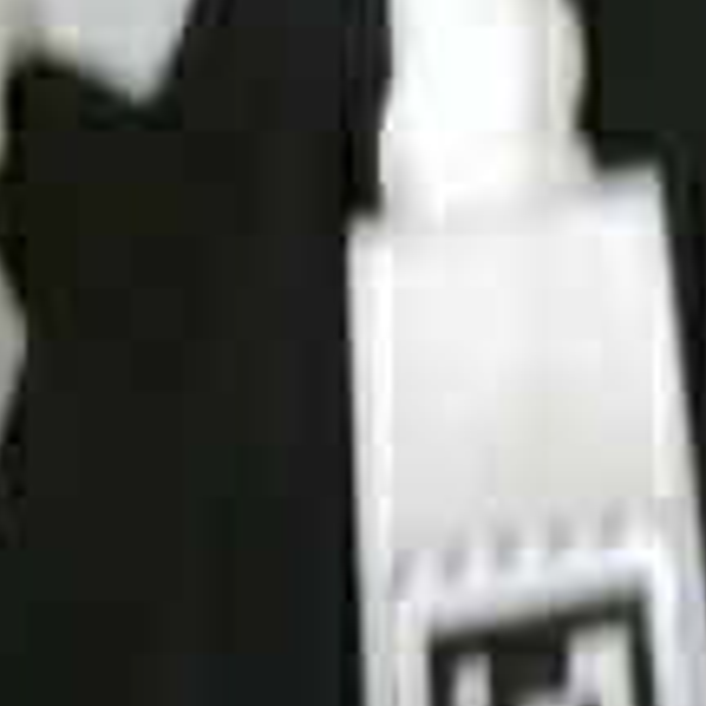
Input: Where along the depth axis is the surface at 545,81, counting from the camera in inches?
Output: 4.3 inches.
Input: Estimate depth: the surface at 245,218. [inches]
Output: 5.3 inches.
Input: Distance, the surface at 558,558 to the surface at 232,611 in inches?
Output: 1.8 inches.
